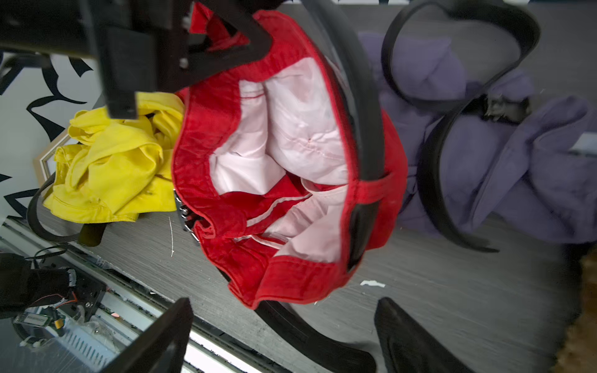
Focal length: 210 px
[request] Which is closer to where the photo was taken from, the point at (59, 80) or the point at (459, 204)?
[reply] point at (459, 204)
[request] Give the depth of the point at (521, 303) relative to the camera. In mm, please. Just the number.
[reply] 262
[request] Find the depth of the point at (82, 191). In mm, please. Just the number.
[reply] 395
